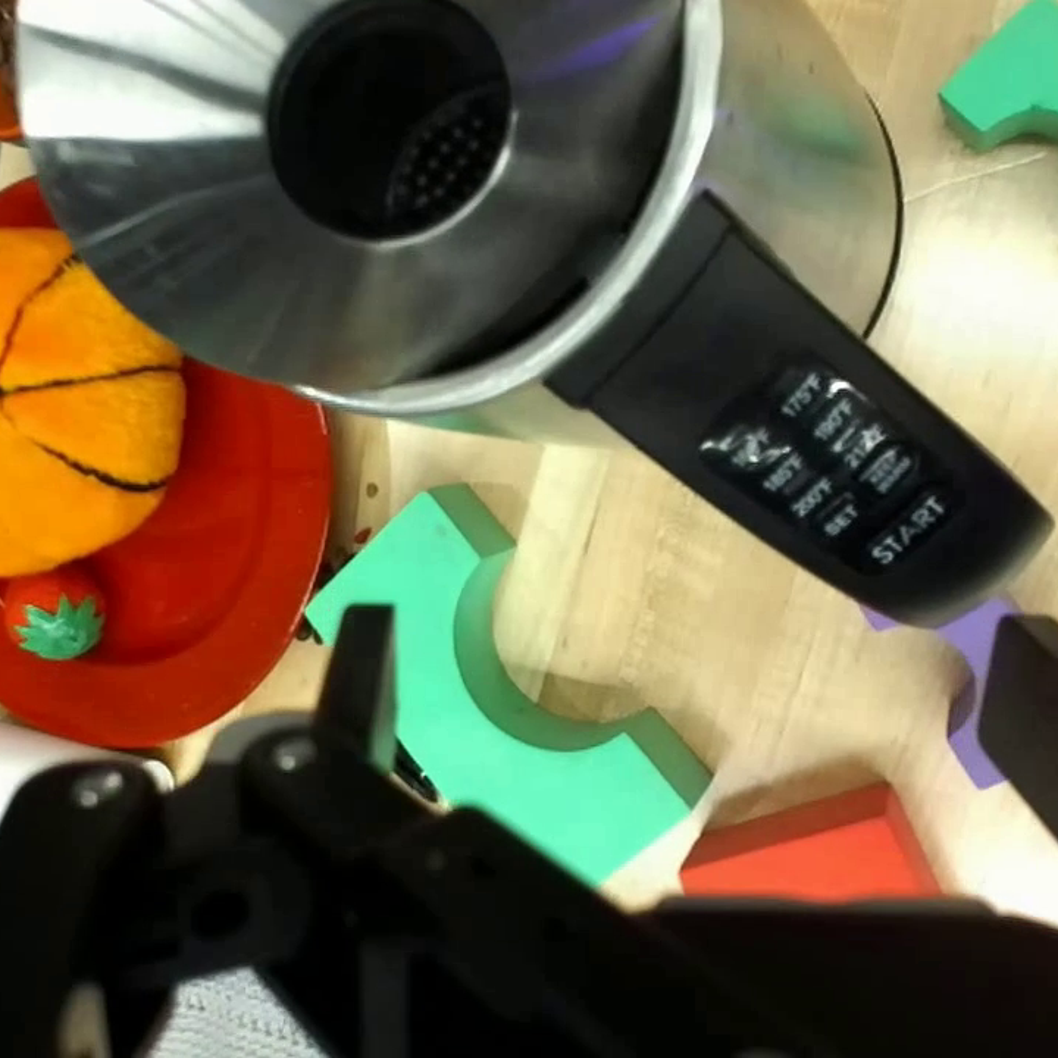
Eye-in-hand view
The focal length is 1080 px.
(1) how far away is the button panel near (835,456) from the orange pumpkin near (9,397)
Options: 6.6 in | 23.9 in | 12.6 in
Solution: 12.6 in
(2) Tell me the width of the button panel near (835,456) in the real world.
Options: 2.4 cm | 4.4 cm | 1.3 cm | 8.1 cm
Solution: 2.4 cm
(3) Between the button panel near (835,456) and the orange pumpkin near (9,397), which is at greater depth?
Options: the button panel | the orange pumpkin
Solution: the orange pumpkin
